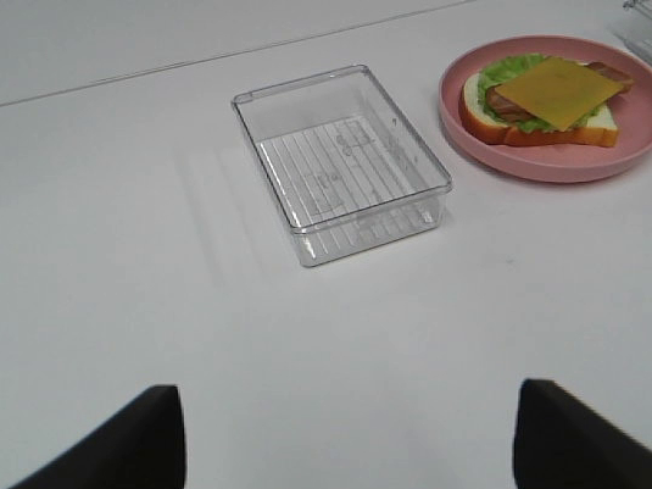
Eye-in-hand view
Question: Would taping a card over the left half of the image leave the lettuce mostly uncovered?
Answer: yes

Question: Would shoving the lettuce leftward bring it closer to the middle of the picture?
Answer: yes

Question: Poking the sandwich so it moves away from the image's vertical centre line: left or right side?
Answer: left

